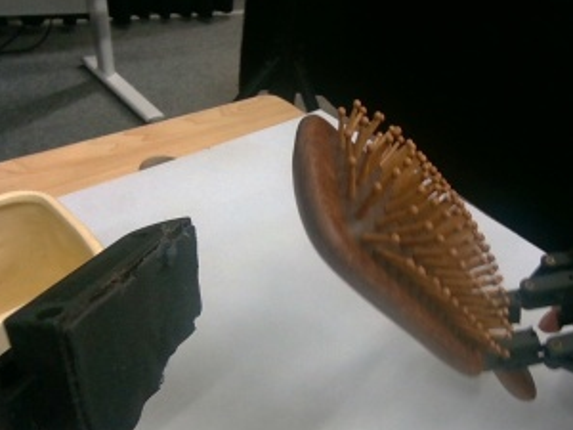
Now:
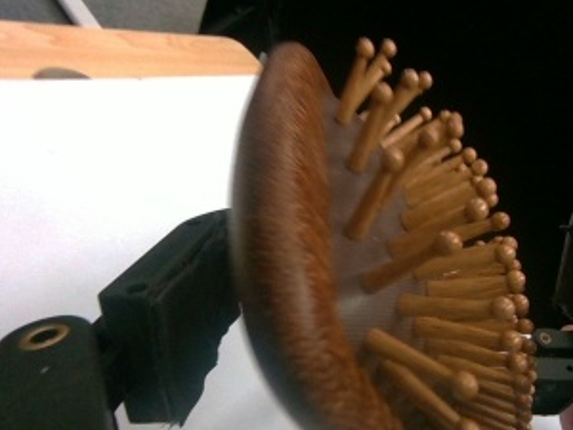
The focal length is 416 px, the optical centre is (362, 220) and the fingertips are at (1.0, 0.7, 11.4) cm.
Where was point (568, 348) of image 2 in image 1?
[568, 264]
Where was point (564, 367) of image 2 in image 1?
[566, 277]
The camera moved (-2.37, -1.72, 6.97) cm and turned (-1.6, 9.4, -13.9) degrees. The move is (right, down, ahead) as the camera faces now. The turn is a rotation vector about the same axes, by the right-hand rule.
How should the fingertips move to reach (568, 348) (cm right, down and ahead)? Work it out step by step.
Same point in image 1: (568, 264)
Lens distortion: small
With the camera's turn undone = (568, 264) rotated by (1.6, -9.4, 13.9) degrees = (475, 287)
Disparity in x = 475 − 568 = -93 px
Pixels from centre = 475 − 362 = 113 px
Depth = (focal length × move right − pixels from centre × move ahead) ÷ disparity = (416 × (-2.37) − 113 × 6.97) ÷ (-93) = (-985.92 − 787.61) ÷ (-93) = -1773.53 ÷ (-93) = 19.1 cm
Right of the camera = (x − centre x) × depth ÷ focal length = (568 − 362) × 19.1 ÷ 416 = 9.5 cm
Down from the camera = (y − centre y) × depth ÷ focal length = (348 − 220) × 19.1 ÷ 416 = 5.9 cm
Offset = (right, down, depth) − fingertips = (9.5, 5.9, 19.1) − (1.0, 0.7, 11.4) = (8.5, 5.2, 7.7) cm
Would closing now pinch that exact spot? no
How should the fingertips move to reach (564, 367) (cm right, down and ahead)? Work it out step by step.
Same point in image 1: (566, 277)
Lens distortion: small
With the camera's turn undone = (566, 277) rotated by (1.6, -9.4, 13.9) degrees = (470, 299)
Disparity in x = 470 − 564 = -94 px
Pixels from centre = 470 − 362 = 108 px
Depth = (focal length × move right − pixels from centre × move ahead) ÷ disparity = (416 × (-2.37) − 108 × 6.97) ÷ (-94) = (-985.92 − 752.76) ÷ (-94) = -1738.68 ÷ (-94) = 18.5 cm
Right of the camera = (x − centre x) × depth ÷ focal length = (564 − 362) × 18.5 ÷ 416 = 9.0 cm
Down from the camera = (y − centre y) × depth ÷ focal length = (367 − 220) × 18.5 ÷ 416 = 6.5 cm
Offset = (right, down, depth) − fingertips = (9.0, 6.5, 18.5) − (1.0, 0.7, 11.4) = (8.0, 5.8, 7.1) cm
Would closing now pinch that exact spot? no
